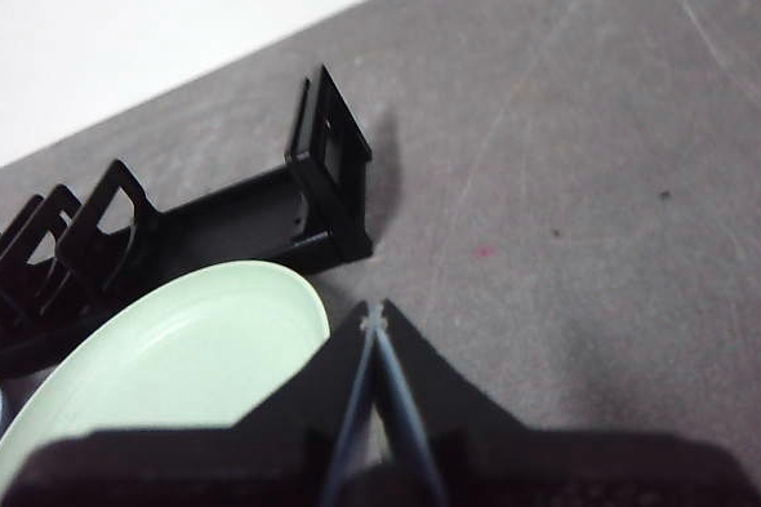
In the wrist image, what vertical offset does the green plate at (172, 379) have from the end effector's pointing axis?
A. up by 14.3 cm
B. down by 14.3 cm

B.

Which way must you shift to be aligned with the green plate at (172, 379): left or right?
A. left
B. right

A.

Teleop check — nudging the hand 7 cm forward, would it still be short of the green plate at (172, 379)?
A. Yes
B. No

A.

